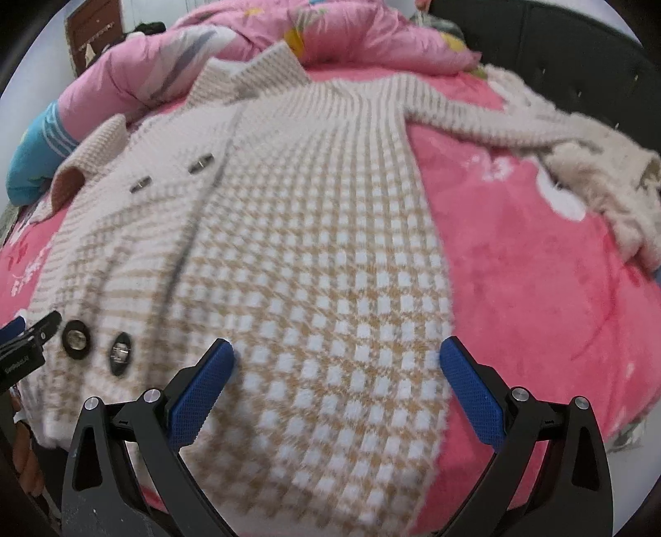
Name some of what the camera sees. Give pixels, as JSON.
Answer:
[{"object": "fuzzy cream garment", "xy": [611, 181]}, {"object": "dark headboard", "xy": [578, 54]}]

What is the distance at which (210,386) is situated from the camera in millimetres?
82

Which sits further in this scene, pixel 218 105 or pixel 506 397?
pixel 218 105

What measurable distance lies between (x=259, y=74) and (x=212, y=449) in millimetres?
480

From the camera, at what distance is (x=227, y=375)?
3.79 inches

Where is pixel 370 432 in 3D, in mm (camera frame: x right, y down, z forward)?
(14, 69, 92)

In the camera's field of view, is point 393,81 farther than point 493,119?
Yes

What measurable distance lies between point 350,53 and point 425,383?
2.322 feet

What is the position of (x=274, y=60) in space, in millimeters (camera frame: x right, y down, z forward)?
(-104, -355, 307)

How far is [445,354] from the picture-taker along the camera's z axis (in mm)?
101

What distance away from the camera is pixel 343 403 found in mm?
98

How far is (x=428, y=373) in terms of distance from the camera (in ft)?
0.335

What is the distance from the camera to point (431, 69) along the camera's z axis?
0.453m

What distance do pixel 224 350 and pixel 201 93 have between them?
18.64 inches

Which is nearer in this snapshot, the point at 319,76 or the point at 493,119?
the point at 493,119

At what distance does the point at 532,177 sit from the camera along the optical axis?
0.202m

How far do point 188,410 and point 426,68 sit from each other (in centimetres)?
73.5

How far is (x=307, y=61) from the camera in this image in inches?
18.00
